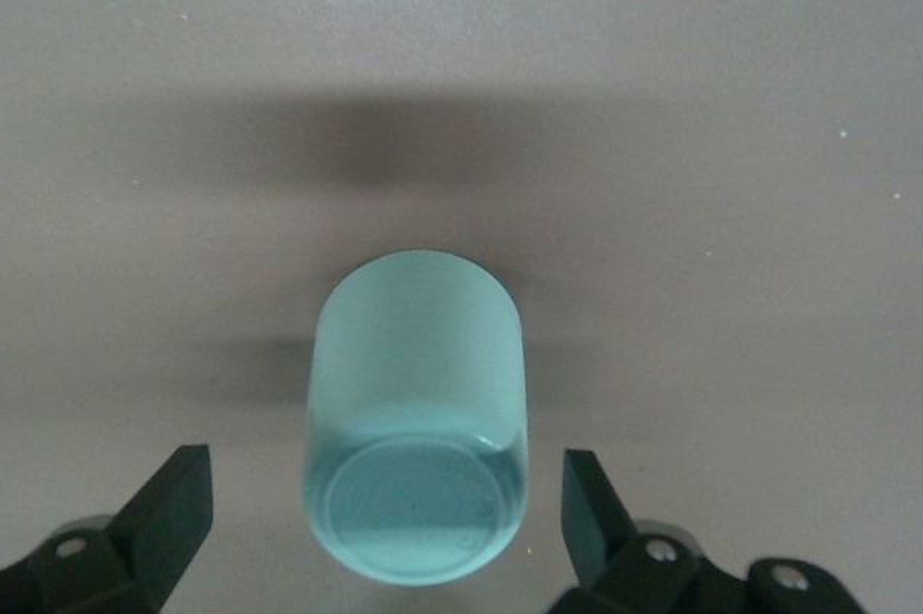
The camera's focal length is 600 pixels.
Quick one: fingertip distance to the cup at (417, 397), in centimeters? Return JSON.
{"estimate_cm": 3.4}
